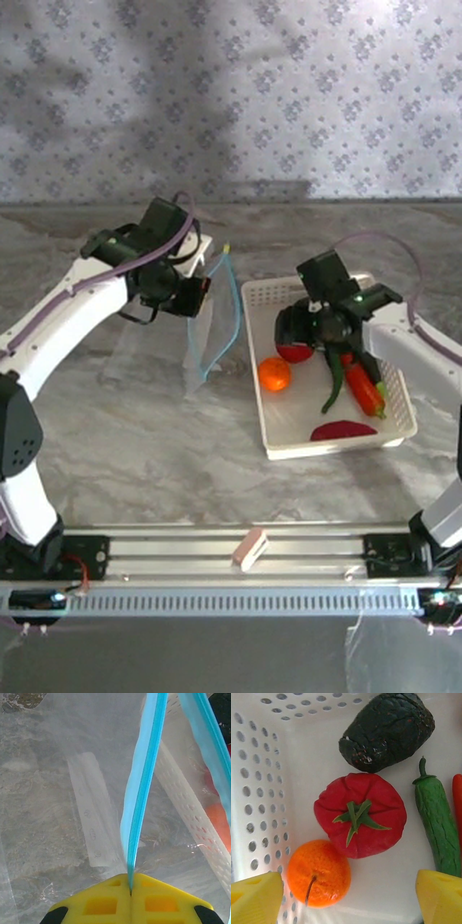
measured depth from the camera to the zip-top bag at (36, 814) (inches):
10.1
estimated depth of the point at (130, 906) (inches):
2.5
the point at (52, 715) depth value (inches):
10.2
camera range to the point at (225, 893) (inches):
10.9
